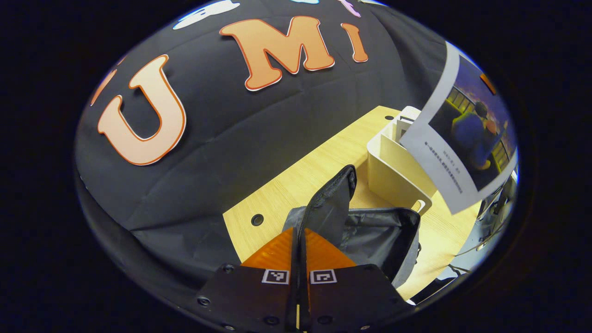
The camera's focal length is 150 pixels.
* **distance the surface at (399, 187) to the surface at (222, 228):** 80.1 centimeters
* **nearer item, the surface at (257, 228) vs the surface at (322, 241):** the surface at (322, 241)
* **distance between the surface at (257, 228) and the surface at (259, 212):** 8.3 centimeters
